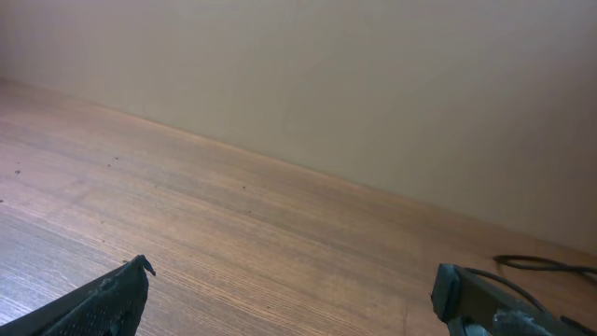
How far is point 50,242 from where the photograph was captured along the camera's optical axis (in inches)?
13.14

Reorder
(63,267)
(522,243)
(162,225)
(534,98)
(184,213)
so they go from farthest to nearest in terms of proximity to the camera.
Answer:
(522,243) → (534,98) → (184,213) → (162,225) → (63,267)

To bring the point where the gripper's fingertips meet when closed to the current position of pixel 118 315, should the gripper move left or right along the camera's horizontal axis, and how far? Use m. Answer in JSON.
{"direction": "left", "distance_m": 0.047}

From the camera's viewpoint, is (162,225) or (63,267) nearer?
(63,267)

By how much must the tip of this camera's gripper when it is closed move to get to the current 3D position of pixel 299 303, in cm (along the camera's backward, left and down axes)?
(-23.1, -0.5, 11.2)

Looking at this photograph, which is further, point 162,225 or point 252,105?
point 252,105

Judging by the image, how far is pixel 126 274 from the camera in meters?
0.083

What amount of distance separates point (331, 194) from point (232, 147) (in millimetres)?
254

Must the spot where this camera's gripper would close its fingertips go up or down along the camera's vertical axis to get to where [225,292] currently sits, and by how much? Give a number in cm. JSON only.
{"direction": "down", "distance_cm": 9.8}

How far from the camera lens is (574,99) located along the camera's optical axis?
48.5 centimetres

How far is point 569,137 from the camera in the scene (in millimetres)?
505

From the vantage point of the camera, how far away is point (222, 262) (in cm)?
35.7

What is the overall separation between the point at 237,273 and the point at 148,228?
0.442 feet

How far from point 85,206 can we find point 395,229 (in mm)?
459

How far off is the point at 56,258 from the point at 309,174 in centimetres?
42.6

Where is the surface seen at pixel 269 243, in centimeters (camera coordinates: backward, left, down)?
(-40.5, 3.5, 10.1)

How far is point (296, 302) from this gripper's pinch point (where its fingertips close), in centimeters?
25.6

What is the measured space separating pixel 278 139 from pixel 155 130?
28.1 cm

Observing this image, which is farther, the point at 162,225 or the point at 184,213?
the point at 184,213

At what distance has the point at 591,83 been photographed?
1.550 ft

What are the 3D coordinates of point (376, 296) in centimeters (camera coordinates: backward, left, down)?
(-35.7, -9.6, 15.3)

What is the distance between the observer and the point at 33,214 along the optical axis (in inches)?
14.46

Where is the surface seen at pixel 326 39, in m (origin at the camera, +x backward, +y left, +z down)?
(-0.560, -0.057, -0.237)

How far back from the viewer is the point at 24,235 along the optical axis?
1.098 feet

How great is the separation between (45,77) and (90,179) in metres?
0.528

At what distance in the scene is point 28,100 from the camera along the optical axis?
2.269ft

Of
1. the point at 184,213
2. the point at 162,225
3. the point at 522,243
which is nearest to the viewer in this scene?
the point at 162,225
